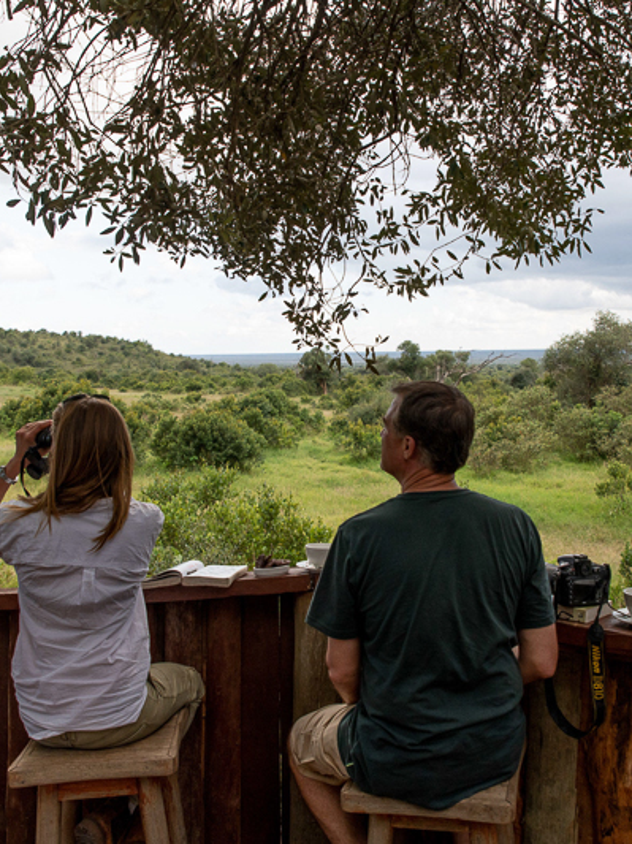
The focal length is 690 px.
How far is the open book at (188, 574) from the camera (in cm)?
218.9
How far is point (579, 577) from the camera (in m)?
1.907
